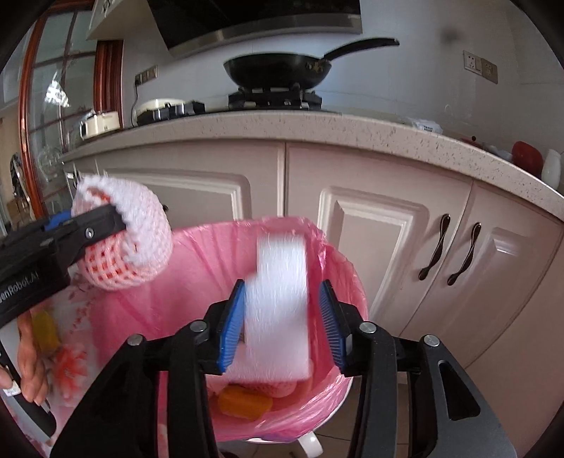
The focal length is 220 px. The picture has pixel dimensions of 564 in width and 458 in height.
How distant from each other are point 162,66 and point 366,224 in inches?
53.65

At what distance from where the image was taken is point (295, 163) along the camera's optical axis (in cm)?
31.2

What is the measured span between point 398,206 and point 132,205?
12.53 inches

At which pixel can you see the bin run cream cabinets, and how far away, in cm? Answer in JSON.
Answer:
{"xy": [388, 247], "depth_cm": 32.4}

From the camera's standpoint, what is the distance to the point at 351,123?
23.0 centimetres

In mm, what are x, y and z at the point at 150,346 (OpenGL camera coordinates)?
(-52, -45, -65)

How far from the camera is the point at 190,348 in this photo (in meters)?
0.063

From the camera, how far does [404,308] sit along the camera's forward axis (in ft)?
1.215

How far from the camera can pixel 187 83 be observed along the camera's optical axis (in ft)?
2.802

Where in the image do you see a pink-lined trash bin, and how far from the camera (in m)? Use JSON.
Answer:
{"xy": [340, 262], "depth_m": 0.199}

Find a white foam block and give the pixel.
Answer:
(279,310)

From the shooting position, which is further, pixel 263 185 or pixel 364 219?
pixel 263 185

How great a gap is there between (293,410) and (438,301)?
1.272ft

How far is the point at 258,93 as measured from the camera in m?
0.474

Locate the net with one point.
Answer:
[120, 261]

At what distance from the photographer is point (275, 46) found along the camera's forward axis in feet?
2.127

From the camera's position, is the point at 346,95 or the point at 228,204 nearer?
the point at 228,204

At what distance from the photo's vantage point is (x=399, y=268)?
0.334 m

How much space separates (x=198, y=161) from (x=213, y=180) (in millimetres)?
48

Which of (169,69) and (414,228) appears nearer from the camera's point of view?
(414,228)

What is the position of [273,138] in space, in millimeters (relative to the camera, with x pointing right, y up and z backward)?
(-15, 138, -301)
